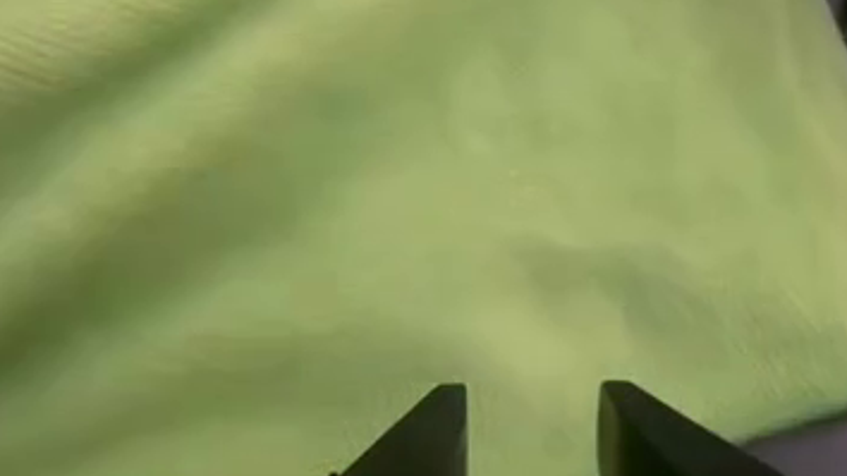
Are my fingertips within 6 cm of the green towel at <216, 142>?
No
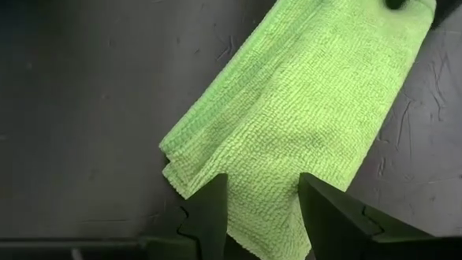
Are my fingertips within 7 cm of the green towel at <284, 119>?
Yes
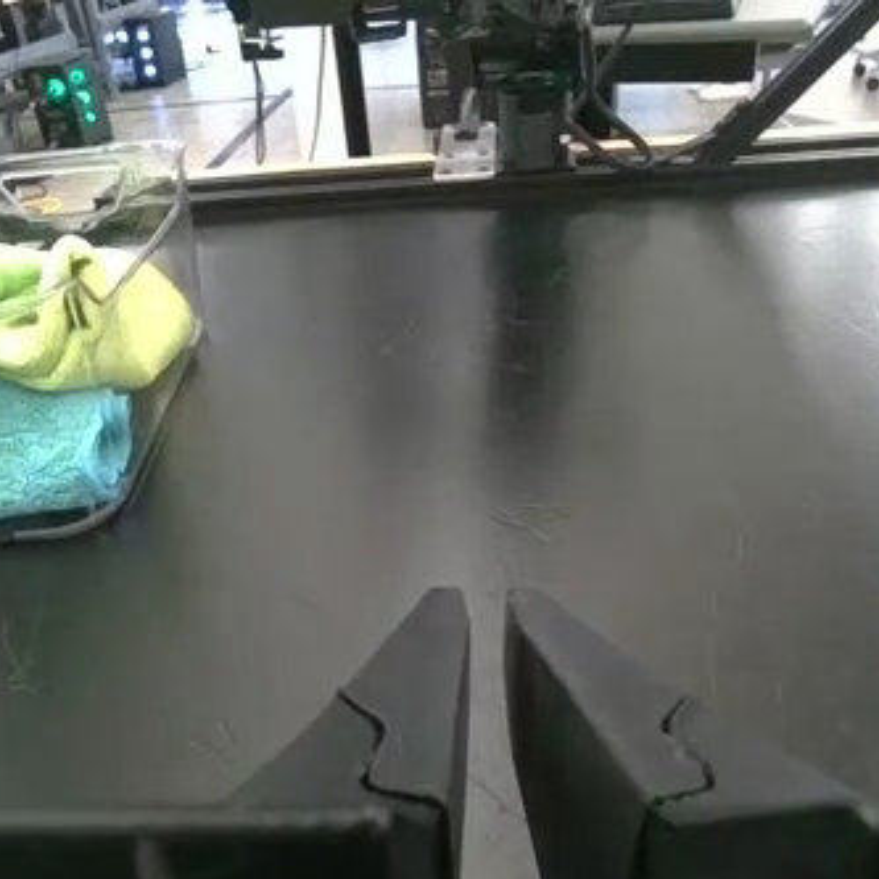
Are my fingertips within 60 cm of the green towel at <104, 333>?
Yes
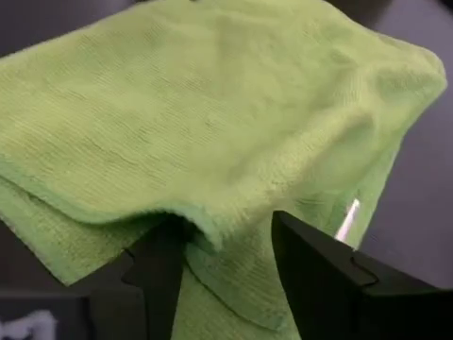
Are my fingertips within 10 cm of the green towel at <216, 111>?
Yes
